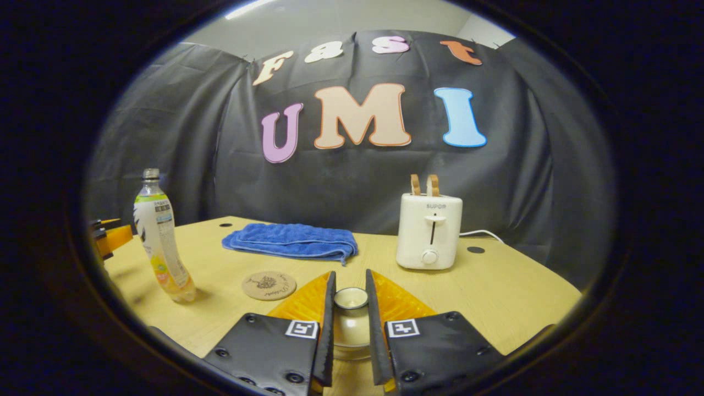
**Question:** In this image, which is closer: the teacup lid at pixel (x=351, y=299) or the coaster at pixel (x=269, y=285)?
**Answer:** The nearer one is the teacup lid.

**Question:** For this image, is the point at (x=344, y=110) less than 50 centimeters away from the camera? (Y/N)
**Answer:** N

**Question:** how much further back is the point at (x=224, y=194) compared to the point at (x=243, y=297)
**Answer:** 63.8 centimeters.

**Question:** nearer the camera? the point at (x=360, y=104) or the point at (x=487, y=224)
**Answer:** The point at (x=487, y=224).

